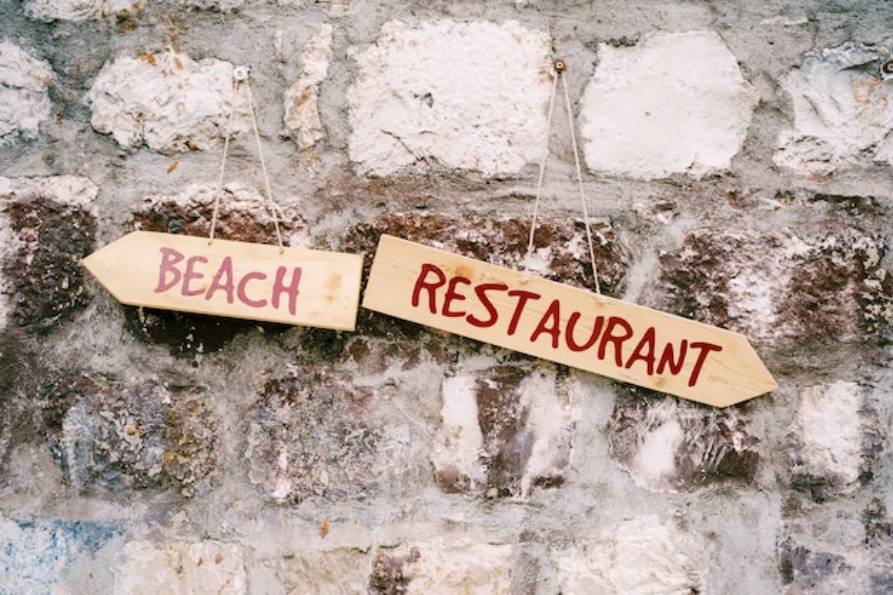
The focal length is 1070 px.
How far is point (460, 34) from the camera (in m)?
1.532
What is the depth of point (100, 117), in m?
1.555
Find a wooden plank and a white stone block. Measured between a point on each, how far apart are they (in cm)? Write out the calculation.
Wooden plank: pixel (565, 324), depth ≈ 149.5 cm
White stone block: pixel (450, 97), depth ≈ 153.2 cm
Offset in the image plane ≈ 36.2 cm
Depth offset = 153.2 − 149.5 = 3.7 cm
Total distance = √(offset in the image plane² + depth offset²) = √(36.2² + 3.7²) = 36.4 cm
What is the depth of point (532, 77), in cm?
153.6
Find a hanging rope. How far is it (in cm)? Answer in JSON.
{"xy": [579, 171], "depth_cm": 154.1}
